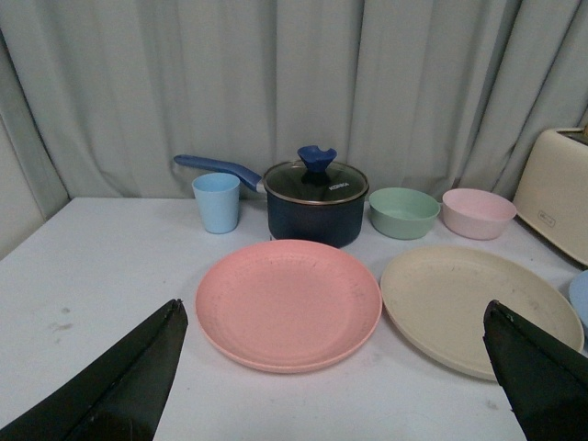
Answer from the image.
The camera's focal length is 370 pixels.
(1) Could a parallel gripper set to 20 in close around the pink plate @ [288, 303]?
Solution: yes
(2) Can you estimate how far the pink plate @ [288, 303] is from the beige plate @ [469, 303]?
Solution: 9.2 in
